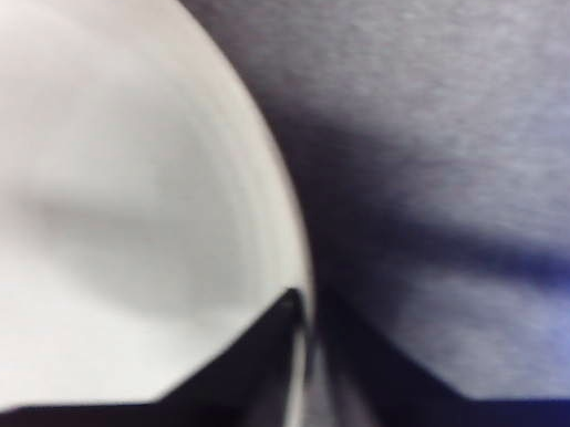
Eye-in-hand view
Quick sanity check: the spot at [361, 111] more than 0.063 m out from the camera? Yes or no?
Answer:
Yes.
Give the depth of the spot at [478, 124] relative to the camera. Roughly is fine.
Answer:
12 cm.
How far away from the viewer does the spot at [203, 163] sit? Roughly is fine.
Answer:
13 cm.
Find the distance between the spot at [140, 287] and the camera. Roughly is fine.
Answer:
14 cm.
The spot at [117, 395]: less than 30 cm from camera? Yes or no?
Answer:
Yes.
